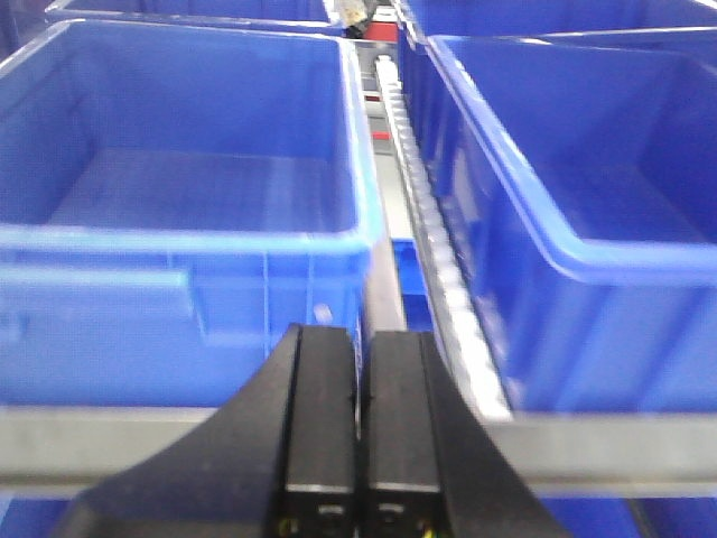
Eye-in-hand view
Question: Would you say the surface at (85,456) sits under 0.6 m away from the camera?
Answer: yes

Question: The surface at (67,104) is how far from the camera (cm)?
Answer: about 60.4 cm

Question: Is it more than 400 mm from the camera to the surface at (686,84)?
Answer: yes

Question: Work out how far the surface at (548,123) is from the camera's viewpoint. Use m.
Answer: about 0.753 m

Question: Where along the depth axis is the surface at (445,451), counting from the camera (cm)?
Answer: about 8.3 cm

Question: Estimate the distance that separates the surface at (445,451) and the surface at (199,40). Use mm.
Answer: about 633 mm

